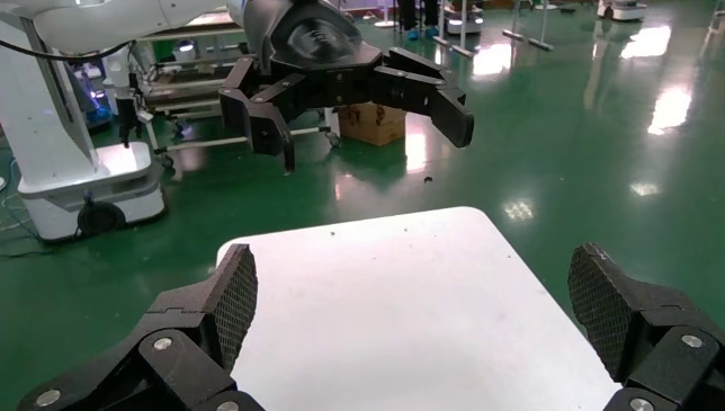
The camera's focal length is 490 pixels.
* **spatial distance the surface at 296,389 to the surface at 408,177:** 208.0 cm
* **lens-to-surface at 300,405 distance:** 64.1 cm
* **real distance the surface at 485,332 to the surface at 504,364:** 6.6 cm
* **measured depth of the surface at 485,332:** 74.3 cm
* **proximity winner the surface at 600,206 vs the surface at 296,389:** the surface at 296,389
* **3D dist the surface at 600,206 to the surface at 300,405:** 209.5 cm
* **the surface at 280,348 depth estimate:** 73.5 cm
* **the surface at 408,177 observed depth:** 267.7 cm
